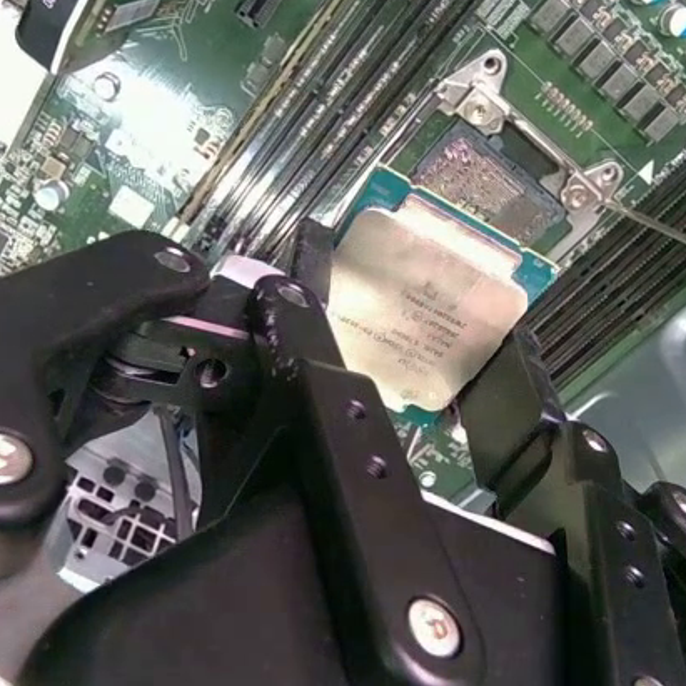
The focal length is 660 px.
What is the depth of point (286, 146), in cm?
22.4
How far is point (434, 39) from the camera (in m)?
0.206
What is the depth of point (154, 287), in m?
0.096
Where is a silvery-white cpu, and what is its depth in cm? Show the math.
Location: (426, 311)
Edges: (334, 252), (496, 349)
Size in the image = √((496 - 334)² + (349 - 252)²) = 189 px
Real size ≈ 4.2 cm
Depth = focal length × real size / size in the image = 660 × 4.2 / 189 = 14.7 cm
